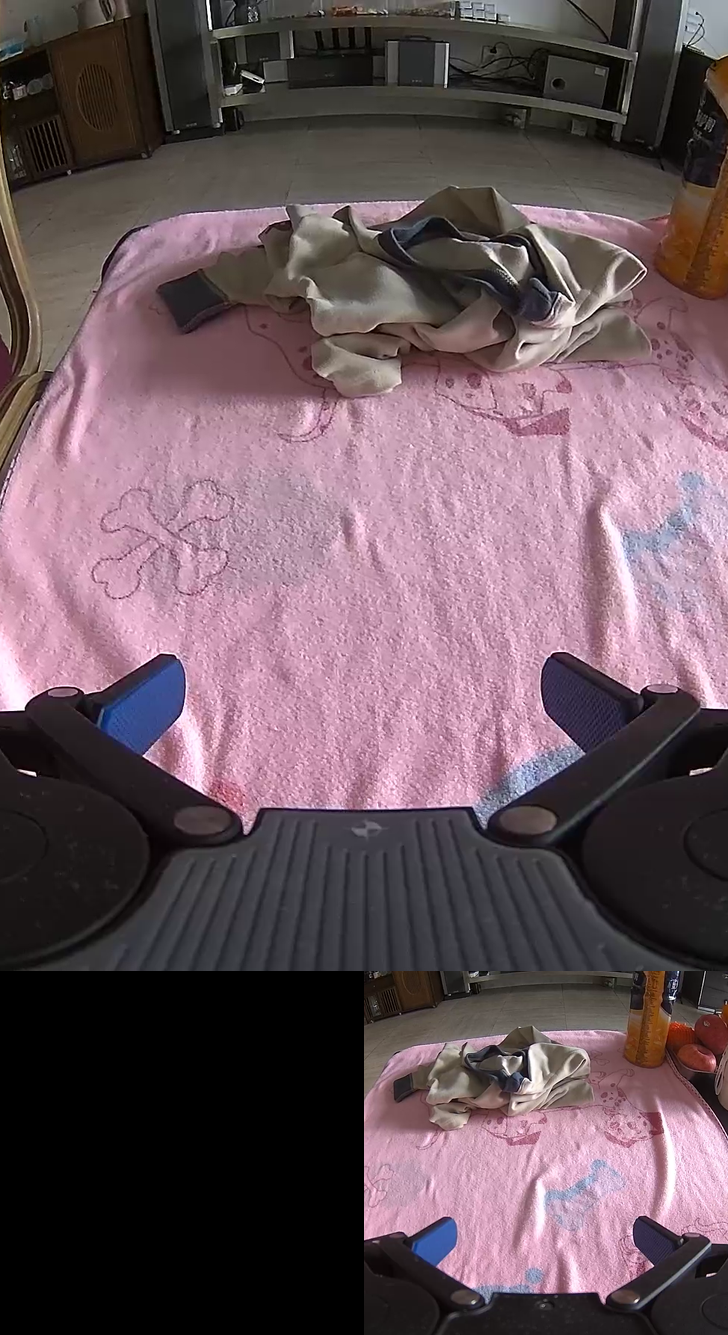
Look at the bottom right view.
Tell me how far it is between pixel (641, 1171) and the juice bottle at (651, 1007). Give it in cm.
roughly 31.5 cm

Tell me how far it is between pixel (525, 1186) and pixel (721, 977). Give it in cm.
roughly 249.9 cm

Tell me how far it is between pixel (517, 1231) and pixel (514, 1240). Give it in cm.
roughly 1.2 cm

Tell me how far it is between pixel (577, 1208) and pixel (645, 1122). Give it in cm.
roughly 19.5 cm

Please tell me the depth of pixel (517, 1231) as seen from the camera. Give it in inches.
roughly 12.5 in

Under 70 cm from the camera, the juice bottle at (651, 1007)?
yes

